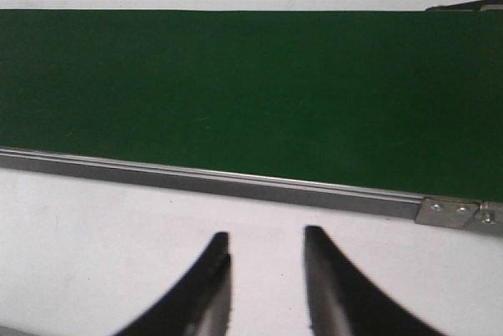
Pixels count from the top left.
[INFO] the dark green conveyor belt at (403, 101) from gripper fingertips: 21.4 cm
